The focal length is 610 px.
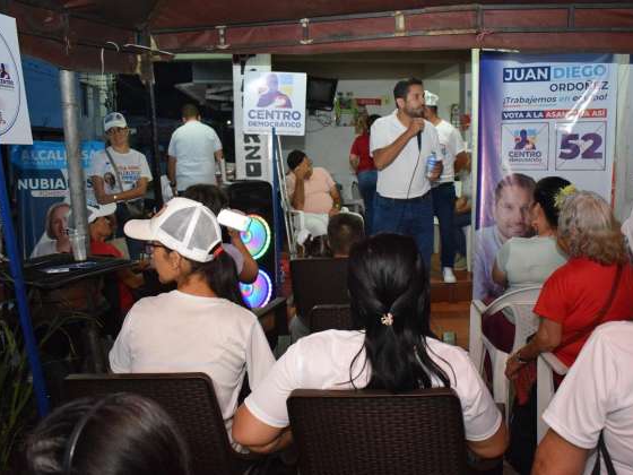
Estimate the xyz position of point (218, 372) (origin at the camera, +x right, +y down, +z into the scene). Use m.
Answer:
(-0.31, 0.43, 1.97)

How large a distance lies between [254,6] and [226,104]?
219 inches

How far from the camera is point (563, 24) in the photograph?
4203 millimetres

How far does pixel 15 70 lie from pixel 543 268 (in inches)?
104

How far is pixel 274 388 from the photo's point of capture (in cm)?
162

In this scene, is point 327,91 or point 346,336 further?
point 327,91

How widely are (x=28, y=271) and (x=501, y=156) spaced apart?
11.5 feet

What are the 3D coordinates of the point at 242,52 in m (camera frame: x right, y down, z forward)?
(-0.54, -1.37, 4.51)

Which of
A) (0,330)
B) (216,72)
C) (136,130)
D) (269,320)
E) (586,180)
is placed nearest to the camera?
(0,330)

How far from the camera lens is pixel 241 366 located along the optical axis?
2011 millimetres

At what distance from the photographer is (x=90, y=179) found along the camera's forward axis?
5.35 m

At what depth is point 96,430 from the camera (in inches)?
33.3

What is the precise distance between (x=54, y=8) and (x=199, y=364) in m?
2.21

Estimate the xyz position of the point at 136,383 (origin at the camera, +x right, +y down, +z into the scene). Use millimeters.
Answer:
(-506, 412, 1733)

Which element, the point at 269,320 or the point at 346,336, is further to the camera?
the point at 269,320

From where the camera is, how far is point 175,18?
4293 mm

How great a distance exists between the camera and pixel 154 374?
1732 mm

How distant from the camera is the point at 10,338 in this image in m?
2.39

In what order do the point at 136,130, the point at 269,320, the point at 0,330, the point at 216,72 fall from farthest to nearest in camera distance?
1. the point at 136,130
2. the point at 216,72
3. the point at 269,320
4. the point at 0,330

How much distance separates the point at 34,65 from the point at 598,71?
6.99 meters

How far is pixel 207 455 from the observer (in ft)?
5.97

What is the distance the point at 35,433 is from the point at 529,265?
274 centimetres

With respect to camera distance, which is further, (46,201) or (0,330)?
(46,201)
